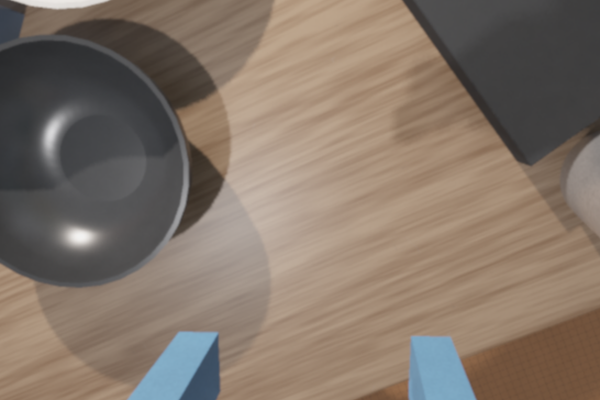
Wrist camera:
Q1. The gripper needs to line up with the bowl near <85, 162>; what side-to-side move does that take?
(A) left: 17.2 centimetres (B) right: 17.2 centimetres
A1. (A)

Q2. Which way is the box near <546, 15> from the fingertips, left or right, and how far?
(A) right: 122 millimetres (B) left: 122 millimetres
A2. (A)

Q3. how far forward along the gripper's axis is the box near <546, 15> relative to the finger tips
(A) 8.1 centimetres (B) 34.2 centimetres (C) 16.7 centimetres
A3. (C)

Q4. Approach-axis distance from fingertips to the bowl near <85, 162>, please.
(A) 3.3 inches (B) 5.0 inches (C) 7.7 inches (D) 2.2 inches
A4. (C)

